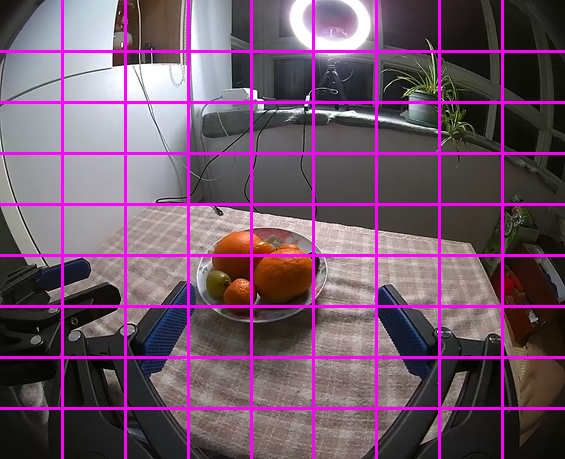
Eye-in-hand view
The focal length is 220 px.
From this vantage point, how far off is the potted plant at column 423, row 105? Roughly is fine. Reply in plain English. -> Its depth is about 487mm.
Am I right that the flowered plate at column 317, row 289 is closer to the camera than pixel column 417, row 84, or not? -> Yes.
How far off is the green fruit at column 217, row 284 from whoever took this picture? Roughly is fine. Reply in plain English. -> It's 240mm away.
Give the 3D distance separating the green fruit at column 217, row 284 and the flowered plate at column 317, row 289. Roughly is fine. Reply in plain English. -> The distance is about 120mm.
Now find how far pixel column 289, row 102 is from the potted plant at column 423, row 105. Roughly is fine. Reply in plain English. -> 912mm
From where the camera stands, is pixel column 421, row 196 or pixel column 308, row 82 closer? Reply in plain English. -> Pixel column 421, row 196 is nearer.
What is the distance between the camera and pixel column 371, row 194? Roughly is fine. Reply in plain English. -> It's roughly 640mm from the lens.
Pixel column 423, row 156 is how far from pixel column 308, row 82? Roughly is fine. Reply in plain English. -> Around 970mm, point to point.
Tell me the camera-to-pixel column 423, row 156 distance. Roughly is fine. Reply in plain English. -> 528mm or so.
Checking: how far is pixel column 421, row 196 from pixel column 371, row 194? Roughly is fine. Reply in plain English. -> roughly 172mm
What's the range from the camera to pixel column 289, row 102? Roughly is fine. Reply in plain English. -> About 1212mm.
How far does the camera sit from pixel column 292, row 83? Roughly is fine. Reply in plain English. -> That's 1181mm.
